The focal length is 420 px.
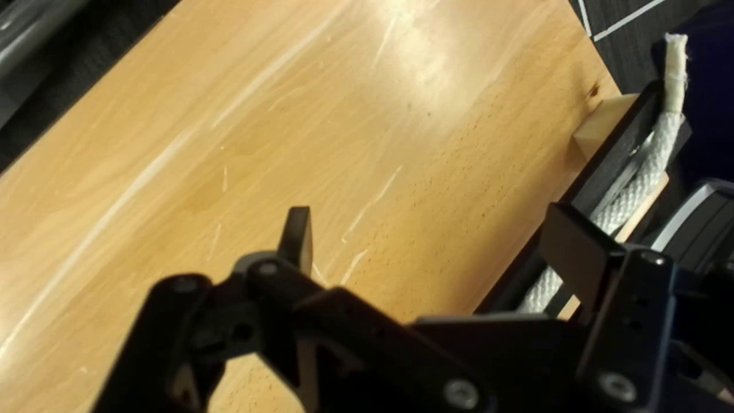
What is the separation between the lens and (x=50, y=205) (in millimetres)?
276

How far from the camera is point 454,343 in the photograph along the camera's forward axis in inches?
3.49

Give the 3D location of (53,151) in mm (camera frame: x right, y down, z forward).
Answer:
(-204, -36, 273)

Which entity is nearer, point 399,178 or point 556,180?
point 399,178

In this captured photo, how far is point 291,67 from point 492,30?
0.614 feet

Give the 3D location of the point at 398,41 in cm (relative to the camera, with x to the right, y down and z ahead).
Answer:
(2.5, -13.7, 34.8)

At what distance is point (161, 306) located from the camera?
95 millimetres

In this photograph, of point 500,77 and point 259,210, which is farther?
point 500,77

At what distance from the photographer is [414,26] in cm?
35.1

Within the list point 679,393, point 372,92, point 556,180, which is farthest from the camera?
point 556,180

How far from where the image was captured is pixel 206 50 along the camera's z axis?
298mm

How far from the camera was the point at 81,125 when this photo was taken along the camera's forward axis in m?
0.277

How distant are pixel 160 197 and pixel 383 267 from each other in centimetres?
18.6

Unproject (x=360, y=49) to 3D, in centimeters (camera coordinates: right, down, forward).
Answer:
(-0.5, -12.6, 33.7)

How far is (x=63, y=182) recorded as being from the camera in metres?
0.277

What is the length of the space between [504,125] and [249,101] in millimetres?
235

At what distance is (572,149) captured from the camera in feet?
1.472

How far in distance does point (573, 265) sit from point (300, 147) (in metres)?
0.235

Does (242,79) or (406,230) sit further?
(406,230)

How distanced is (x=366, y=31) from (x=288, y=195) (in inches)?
5.73

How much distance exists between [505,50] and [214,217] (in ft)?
0.964

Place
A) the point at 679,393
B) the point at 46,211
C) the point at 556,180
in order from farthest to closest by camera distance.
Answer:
1. the point at 556,180
2. the point at 46,211
3. the point at 679,393

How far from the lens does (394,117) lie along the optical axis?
355mm
